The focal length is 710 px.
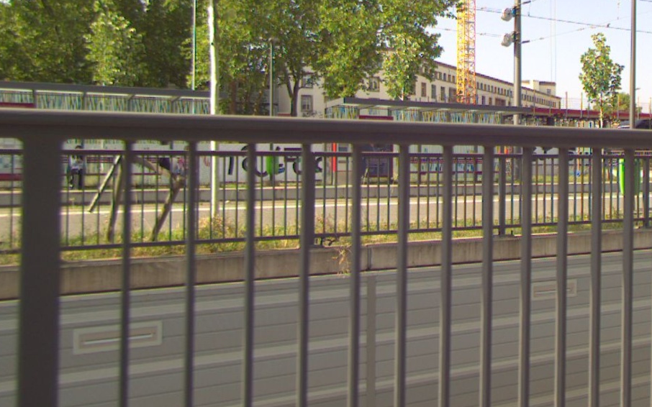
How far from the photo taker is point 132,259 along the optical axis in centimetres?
712

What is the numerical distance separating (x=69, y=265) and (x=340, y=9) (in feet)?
108

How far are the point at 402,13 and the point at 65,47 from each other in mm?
23283

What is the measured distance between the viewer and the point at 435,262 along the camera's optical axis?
818cm

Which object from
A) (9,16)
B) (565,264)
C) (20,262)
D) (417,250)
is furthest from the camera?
(9,16)

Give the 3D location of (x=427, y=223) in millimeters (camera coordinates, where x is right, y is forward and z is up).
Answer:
(1213, 8334, -231)

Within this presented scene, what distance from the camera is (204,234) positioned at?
24.6ft

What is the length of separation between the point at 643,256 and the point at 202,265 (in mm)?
5848

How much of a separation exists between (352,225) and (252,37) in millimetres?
37271

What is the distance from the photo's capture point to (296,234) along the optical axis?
8.31 m

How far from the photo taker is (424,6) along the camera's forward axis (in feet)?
134

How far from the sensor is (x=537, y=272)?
863 centimetres

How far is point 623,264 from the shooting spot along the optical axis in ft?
30.0

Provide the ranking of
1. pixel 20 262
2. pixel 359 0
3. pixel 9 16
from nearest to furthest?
pixel 20 262, pixel 359 0, pixel 9 16

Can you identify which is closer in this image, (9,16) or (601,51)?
(601,51)

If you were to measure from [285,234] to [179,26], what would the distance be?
43138mm

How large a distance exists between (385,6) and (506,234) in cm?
3230

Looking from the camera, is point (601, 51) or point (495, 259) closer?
point (495, 259)

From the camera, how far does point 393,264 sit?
26.1 ft

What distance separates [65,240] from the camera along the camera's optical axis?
7.08m

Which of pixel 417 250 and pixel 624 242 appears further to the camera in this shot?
pixel 624 242

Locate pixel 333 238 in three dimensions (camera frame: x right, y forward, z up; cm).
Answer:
(11, 788, -36)

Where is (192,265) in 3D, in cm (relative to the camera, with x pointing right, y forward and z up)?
(-125, 731, -57)
